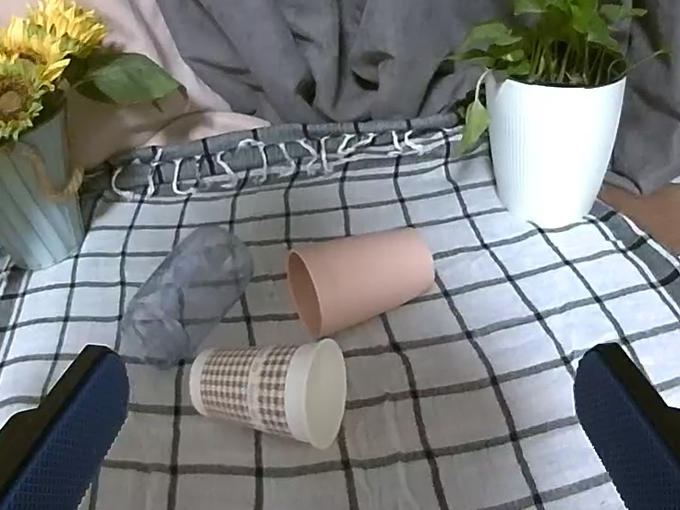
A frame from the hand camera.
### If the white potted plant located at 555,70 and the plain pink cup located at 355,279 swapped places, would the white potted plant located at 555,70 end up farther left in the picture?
yes

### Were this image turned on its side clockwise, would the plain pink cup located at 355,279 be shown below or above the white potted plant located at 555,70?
above

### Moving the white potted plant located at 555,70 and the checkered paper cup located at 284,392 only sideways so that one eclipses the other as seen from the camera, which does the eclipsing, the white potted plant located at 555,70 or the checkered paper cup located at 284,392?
the checkered paper cup

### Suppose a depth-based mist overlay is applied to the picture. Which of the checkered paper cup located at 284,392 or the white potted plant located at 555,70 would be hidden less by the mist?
the checkered paper cup

